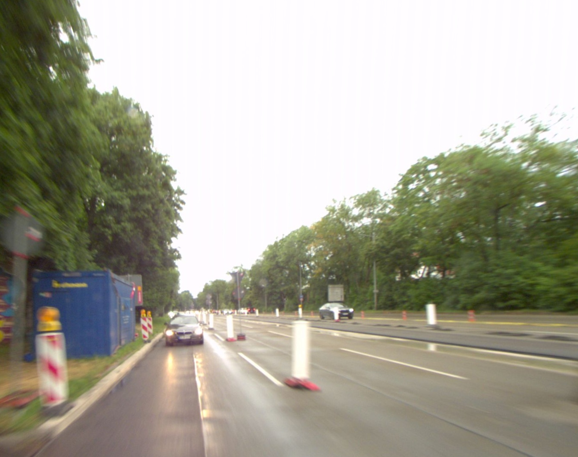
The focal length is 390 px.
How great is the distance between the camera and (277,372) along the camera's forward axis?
968 cm

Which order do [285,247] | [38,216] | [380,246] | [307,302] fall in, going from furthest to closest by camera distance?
[307,302] > [285,247] > [380,246] > [38,216]

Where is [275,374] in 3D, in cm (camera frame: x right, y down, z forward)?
(-30, 349, 923)

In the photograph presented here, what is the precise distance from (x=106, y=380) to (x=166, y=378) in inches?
63.0

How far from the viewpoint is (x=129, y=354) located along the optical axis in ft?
40.9

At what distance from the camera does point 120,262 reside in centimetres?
2929

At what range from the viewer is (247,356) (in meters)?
12.9

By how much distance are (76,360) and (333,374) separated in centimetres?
764

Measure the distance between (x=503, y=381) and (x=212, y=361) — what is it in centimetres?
739

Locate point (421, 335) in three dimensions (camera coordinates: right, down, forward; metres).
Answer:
(6.01, 5.05, 19.82)

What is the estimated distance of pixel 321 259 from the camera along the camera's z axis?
60.5m

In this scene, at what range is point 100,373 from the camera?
8.67 metres

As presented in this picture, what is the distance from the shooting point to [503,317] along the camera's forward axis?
1261 inches

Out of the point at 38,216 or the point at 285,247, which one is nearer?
the point at 38,216

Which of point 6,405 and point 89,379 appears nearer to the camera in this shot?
point 6,405

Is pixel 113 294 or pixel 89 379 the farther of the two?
pixel 113 294

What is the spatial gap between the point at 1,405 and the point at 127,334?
9145mm

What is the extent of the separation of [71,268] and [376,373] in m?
13.6

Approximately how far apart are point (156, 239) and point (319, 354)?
27824 mm

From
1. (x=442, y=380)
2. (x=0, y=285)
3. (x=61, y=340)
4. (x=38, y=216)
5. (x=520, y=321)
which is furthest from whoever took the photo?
(x=520, y=321)

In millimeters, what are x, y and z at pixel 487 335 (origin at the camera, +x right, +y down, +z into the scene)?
(7978, 4576, 18189)

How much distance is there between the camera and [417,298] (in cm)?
4508

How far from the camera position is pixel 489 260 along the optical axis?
38779mm
